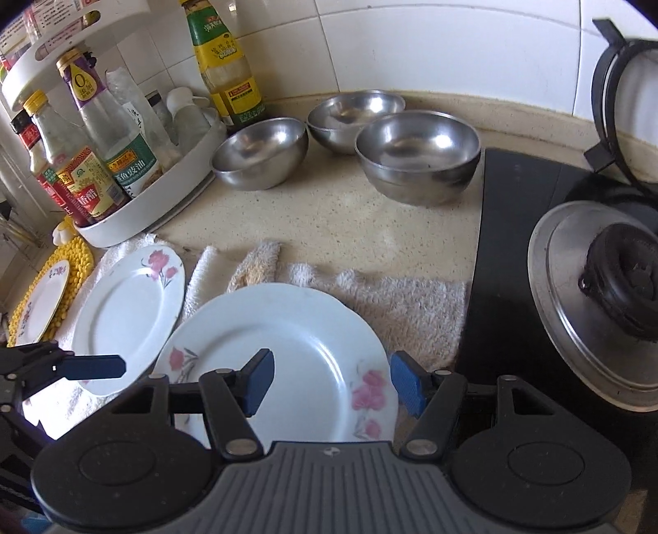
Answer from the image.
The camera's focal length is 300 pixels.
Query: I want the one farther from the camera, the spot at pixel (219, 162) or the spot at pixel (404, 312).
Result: The spot at pixel (219, 162)
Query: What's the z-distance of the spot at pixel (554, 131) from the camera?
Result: Roughly 10.8 in
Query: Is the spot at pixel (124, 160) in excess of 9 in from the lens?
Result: Yes
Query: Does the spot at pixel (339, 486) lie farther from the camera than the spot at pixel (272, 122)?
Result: No
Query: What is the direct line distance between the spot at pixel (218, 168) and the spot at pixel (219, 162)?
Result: Roughly 0.5 in
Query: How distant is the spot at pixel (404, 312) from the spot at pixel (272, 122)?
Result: Roughly 11.2 in
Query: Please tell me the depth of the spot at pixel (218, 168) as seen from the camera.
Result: Roughly 12.5 in
